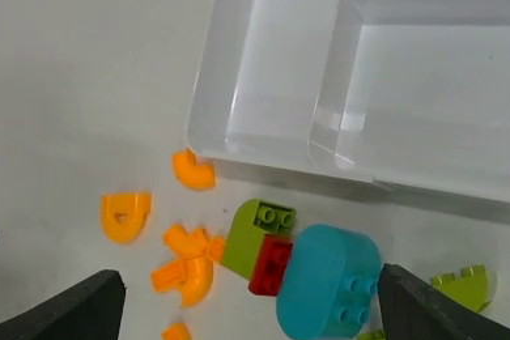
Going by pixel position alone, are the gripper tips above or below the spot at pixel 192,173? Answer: Below
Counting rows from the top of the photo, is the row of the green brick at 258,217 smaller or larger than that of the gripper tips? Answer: Smaller
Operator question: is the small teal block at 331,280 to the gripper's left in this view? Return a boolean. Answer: False
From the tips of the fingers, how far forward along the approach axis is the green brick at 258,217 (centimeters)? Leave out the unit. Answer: 11.8
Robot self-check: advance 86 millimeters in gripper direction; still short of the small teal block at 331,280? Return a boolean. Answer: False
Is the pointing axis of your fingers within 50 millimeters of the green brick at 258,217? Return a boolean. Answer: False
